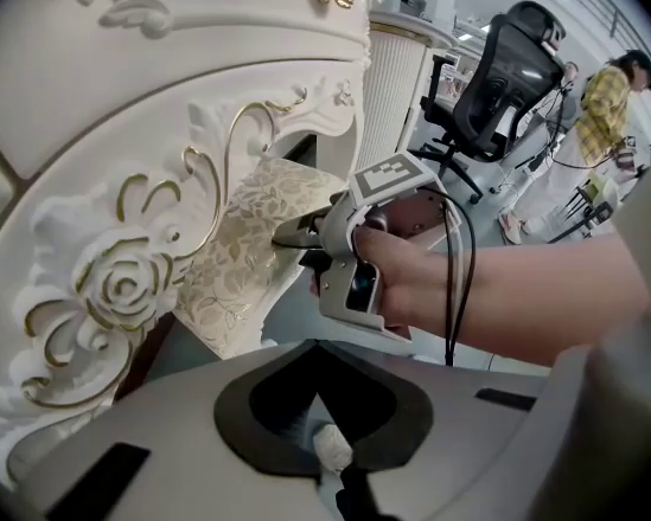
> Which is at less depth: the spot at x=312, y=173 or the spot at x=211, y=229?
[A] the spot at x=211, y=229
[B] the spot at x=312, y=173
[A] the spot at x=211, y=229
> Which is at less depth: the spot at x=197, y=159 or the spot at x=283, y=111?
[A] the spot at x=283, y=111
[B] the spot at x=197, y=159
[B] the spot at x=197, y=159
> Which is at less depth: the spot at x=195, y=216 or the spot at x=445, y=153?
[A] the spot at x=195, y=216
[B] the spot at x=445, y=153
[A] the spot at x=195, y=216
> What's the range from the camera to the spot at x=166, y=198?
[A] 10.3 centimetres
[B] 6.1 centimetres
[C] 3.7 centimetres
[B] 6.1 centimetres
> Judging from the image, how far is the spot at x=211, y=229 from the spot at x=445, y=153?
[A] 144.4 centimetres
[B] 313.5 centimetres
[A] 144.4 centimetres
